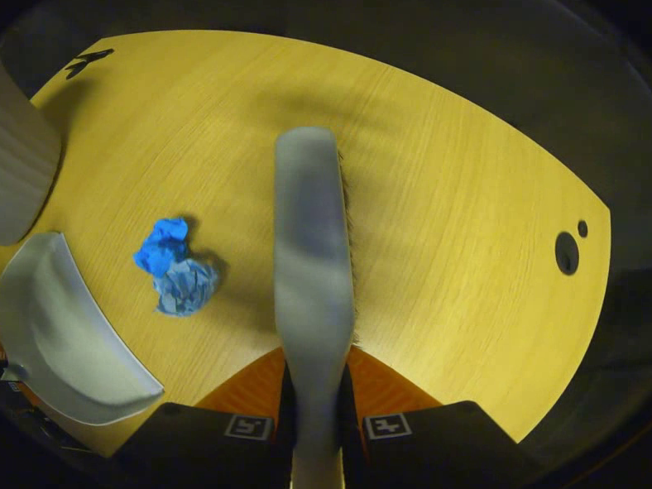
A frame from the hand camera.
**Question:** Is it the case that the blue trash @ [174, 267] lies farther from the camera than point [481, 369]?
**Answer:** no

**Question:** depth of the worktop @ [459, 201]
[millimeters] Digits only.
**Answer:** 218

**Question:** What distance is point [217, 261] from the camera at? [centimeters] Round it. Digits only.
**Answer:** 19

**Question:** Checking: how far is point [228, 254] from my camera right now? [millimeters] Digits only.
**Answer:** 192

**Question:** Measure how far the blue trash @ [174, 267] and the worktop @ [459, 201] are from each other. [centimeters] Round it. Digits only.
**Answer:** 24

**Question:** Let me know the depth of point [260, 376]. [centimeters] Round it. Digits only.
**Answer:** 10

